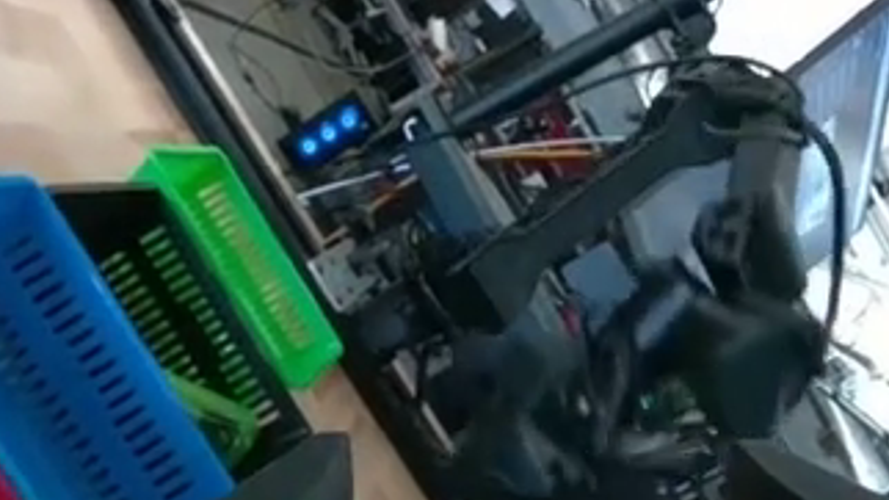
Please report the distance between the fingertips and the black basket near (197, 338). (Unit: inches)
Around 16.5 in to the black basket near (197, 338).
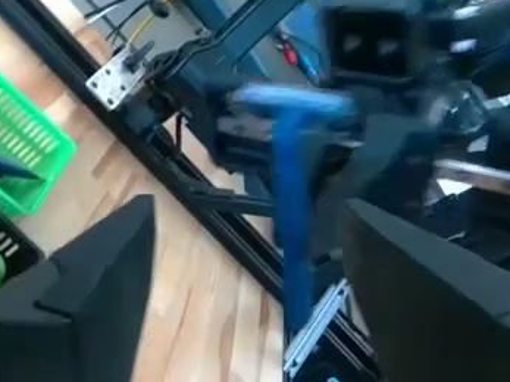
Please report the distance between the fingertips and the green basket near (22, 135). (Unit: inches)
Around 15.8 in to the green basket near (22, 135).
